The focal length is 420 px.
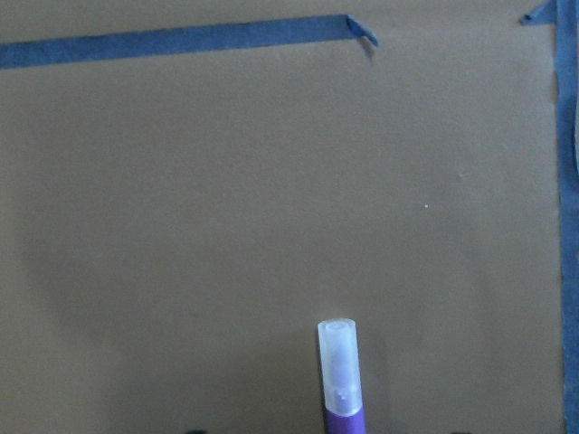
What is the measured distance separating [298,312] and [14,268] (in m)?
0.120

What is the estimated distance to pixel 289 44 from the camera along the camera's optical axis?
0.558ft

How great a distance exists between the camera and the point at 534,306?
7.15 inches

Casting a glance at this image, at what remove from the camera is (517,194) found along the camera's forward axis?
17.7 centimetres

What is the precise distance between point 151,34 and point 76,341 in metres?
0.131

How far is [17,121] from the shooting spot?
0.556 feet

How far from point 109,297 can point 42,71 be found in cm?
9.6

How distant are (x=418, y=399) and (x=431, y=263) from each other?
6.0cm

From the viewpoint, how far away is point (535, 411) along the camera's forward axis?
0.185 m

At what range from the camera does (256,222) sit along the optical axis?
0.576 ft

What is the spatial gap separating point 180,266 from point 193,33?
0.095 metres

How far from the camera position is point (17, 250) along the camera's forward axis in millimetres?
174

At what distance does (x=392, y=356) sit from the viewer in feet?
0.596

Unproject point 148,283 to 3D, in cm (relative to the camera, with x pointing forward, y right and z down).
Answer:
(17.6, -6.0, 2.9)

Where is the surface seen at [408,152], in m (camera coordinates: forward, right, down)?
(0.175, 0.049, -0.026)

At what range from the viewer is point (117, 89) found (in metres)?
0.170

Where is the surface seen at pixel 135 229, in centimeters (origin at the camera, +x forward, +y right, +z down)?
(17.4, -6.5, 0.6)

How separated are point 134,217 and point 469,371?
15.9 centimetres
